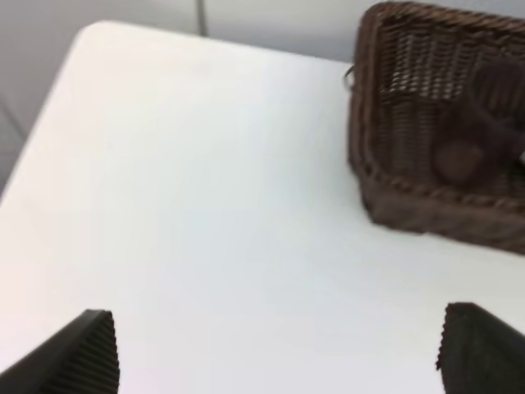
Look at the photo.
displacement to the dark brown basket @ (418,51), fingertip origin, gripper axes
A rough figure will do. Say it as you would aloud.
Fourteen centimetres to the right, two centimetres up and thirty-seven centimetres forward.
